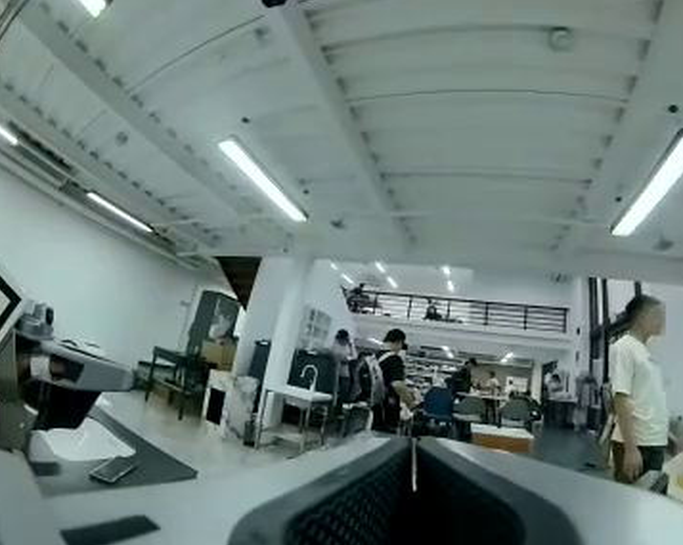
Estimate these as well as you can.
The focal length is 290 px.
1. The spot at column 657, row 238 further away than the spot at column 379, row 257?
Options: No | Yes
No
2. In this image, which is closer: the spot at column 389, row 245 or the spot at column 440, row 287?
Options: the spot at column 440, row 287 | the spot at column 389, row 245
the spot at column 389, row 245
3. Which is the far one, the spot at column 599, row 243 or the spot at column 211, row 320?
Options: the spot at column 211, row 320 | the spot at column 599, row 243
the spot at column 211, row 320
